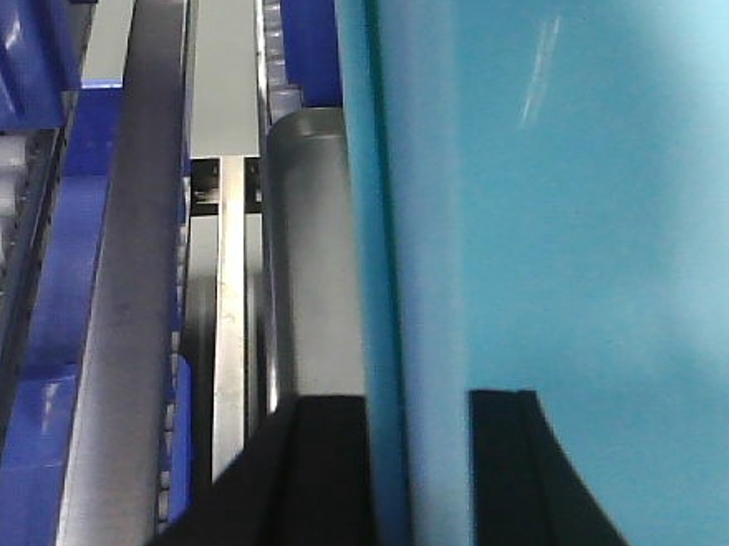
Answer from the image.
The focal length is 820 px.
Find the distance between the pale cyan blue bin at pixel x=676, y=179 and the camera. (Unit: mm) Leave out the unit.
213
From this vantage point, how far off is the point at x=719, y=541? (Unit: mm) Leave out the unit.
226
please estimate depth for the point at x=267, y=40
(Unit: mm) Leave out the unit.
603
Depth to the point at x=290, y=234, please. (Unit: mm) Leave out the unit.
472
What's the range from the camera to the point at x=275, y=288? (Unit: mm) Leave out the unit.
446
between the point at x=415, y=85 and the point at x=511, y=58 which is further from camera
point at x=511, y=58
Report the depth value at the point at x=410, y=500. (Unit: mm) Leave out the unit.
89
